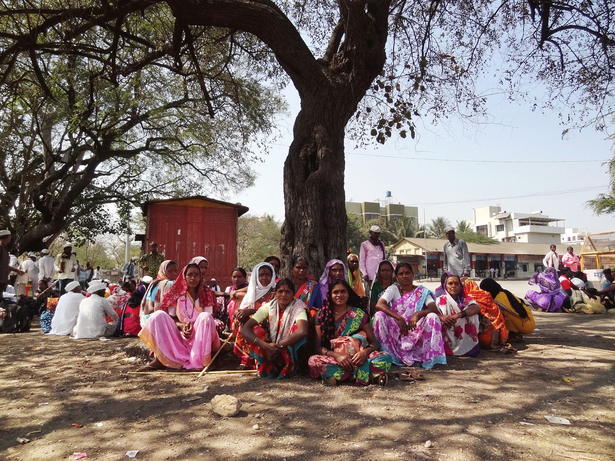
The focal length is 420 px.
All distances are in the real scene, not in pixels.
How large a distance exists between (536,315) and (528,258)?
36.3 meters

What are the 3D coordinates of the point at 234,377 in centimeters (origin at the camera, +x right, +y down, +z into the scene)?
(-77, 154, 441)

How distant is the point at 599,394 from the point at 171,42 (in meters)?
8.34

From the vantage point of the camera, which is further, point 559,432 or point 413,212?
point 413,212

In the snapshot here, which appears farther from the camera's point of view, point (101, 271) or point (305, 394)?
point (101, 271)

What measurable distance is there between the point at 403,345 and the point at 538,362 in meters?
1.53

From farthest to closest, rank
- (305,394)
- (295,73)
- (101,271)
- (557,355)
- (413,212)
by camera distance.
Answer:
(413,212), (101,271), (295,73), (557,355), (305,394)

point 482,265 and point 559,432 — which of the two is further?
point 482,265

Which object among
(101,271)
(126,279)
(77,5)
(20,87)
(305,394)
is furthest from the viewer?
(101,271)

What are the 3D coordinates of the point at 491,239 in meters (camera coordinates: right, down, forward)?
(19.31, 0.99, 44.28)

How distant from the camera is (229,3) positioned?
5.73 m

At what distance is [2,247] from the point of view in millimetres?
7020

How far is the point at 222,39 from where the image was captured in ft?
27.5

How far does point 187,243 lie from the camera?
11703 mm

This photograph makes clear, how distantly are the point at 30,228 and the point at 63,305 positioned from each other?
347 inches

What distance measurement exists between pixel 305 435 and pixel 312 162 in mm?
3826

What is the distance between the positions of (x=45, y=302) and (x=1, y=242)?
3.08 meters

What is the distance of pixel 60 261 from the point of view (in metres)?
9.99

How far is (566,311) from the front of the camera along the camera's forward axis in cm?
1013

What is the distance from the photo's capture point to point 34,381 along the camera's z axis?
4.36 metres

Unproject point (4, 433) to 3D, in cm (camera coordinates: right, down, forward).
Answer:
(-213, 143, 296)

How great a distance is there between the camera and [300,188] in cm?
572

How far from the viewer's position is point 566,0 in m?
7.21
